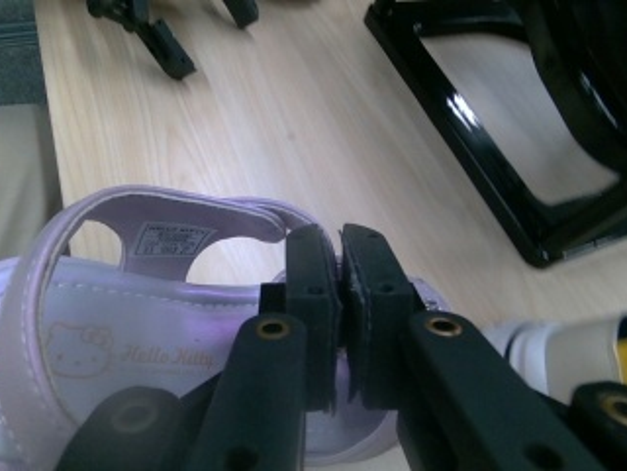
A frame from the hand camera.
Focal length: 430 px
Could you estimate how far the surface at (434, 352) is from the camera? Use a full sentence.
Measured from the camera, the surface at (434, 352) is 68 mm away.
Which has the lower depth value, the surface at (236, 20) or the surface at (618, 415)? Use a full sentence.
Of the surface at (618, 415) and the surface at (236, 20), the one nearer the lens is the surface at (618, 415).
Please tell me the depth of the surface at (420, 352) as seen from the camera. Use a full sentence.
The range from the camera to the surface at (420, 352) is 69 mm.
